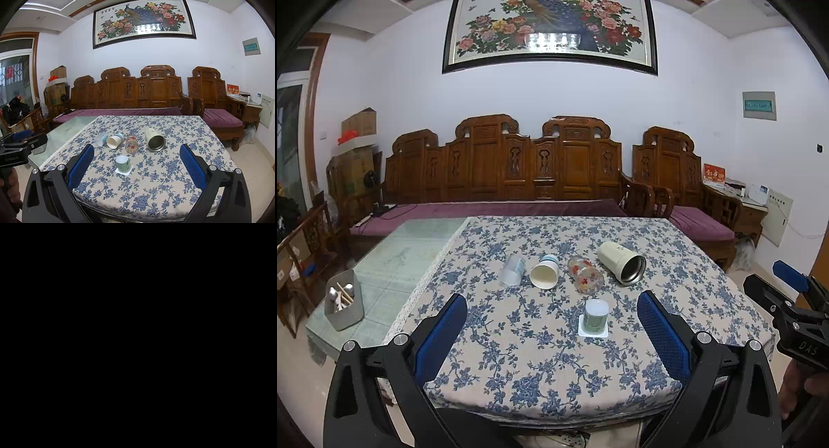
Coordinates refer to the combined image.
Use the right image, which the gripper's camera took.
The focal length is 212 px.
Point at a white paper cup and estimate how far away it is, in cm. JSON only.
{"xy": [544, 271], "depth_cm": 51.8}
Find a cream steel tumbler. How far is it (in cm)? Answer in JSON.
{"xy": [621, 263], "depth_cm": 51.2}
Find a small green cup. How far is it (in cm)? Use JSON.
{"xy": [596, 313], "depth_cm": 37.6}
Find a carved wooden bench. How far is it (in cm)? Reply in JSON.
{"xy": [518, 172], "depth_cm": 155.5}
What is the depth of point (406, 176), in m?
1.530
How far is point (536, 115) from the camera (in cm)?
145.7
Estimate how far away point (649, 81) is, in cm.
129.9
